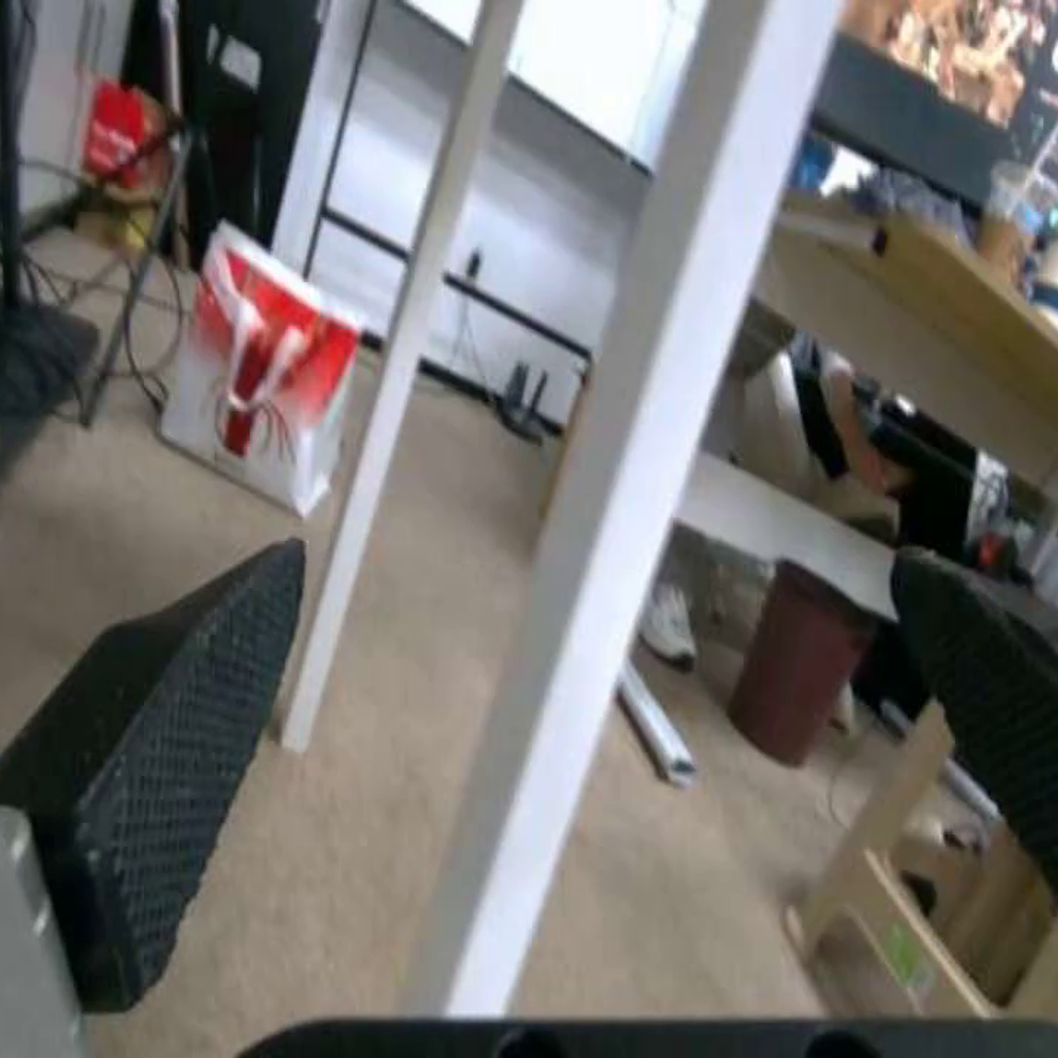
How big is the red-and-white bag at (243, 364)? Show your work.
Actual size ≈ 30.2 cm
Edge pixels: (182, 348), (347, 392)
Size in pixels = sqrt((347 - 182)^2 + (392 - 348)^2) = 171 px
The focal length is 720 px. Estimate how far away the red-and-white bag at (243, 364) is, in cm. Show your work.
Distance from the camera = focal length * actual size / size in pixels = 720 * 30.2 / 171 = 127.2 cm
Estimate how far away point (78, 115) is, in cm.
196.4
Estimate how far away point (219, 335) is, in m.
1.302
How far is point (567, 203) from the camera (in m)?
3.030
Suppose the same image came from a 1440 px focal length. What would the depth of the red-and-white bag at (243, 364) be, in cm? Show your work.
Distance from the camera = focal length * actual size / size in pixels = 1440 * 30.2 / 171 = 254.3 cm
